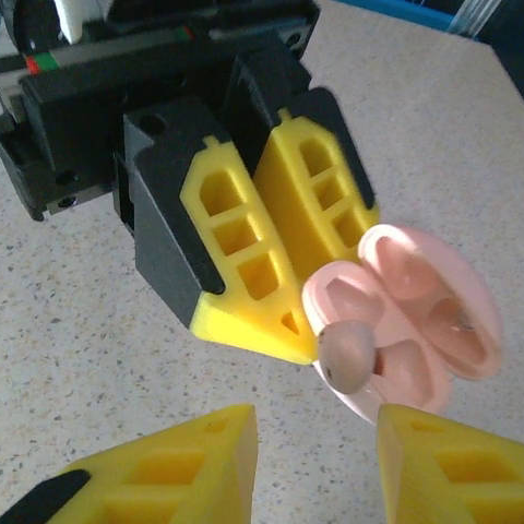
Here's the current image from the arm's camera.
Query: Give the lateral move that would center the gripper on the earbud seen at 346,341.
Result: Measured left/right from the fingertips, the earbud seen at 346,341 sits 0.007 metres to the right.
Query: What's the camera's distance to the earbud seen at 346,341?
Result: In camera coordinates, the earbud seen at 346,341 has a depth of 0.106 metres.
